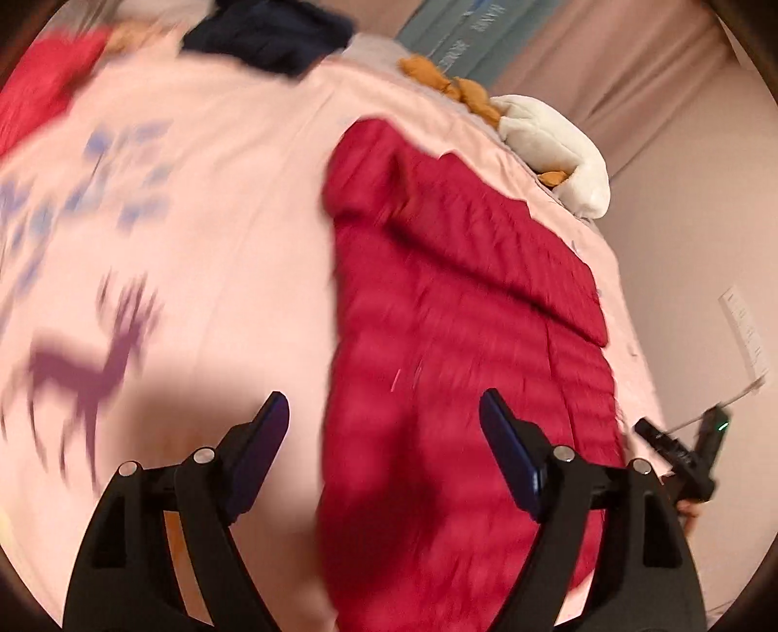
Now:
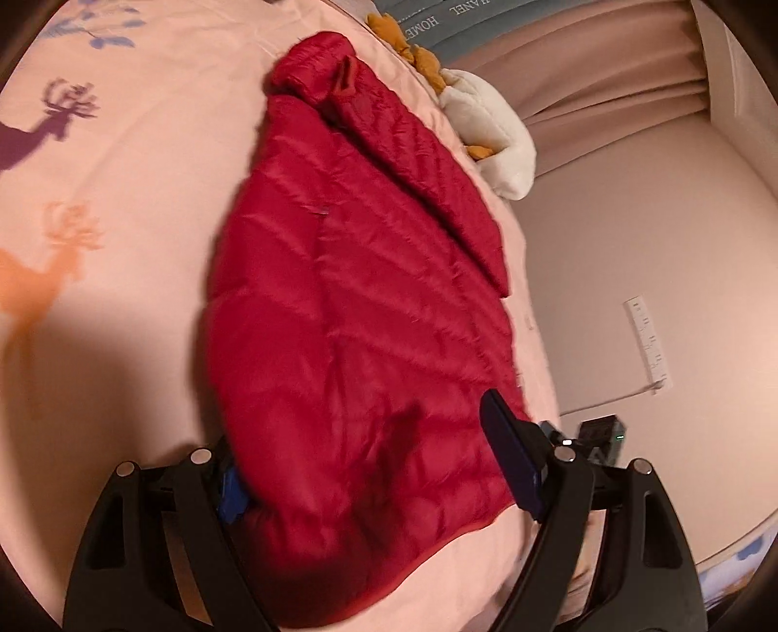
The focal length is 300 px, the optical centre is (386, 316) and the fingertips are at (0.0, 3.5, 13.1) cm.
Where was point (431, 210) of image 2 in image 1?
[520, 298]
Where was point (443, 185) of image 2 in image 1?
[528, 268]
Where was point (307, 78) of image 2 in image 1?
[363, 196]
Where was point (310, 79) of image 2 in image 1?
[368, 196]
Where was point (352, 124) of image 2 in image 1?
[425, 243]
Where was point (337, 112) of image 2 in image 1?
[406, 233]
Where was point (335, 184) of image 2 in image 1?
[423, 332]
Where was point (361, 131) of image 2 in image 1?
[436, 247]
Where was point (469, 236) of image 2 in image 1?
[562, 308]
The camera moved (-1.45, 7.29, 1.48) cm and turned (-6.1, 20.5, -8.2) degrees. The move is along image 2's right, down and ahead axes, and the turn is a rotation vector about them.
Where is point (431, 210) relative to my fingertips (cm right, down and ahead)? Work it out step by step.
In image 1: (520, 298)
Lens distortion: too large to triangulate
Depth: about 29.3 cm
Right of the camera: about 4.6 cm
Down from the camera: about -10.9 cm
From the fingertips = (right, down, depth) - fingertips = (4.6, -10.9, 29.3) - (0.0, 3.5, 13.1) = (4.6, -14.4, 16.2) cm
Is that point where the fingertips would close? no
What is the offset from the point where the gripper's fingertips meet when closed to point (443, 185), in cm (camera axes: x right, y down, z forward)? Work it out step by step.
In image 1: (528, 268)
Lens distortion: too large to triangulate
Depth: about 30.0 cm
Right of the camera: about 6.3 cm
Down from the camera: about -14.2 cm
From the fingertips = (right, down, depth) - fingertips = (6.3, -14.2, 30.0) - (0.0, 3.5, 13.1) = (6.3, -17.7, 16.9) cm
Is that point where the fingertips would close? no
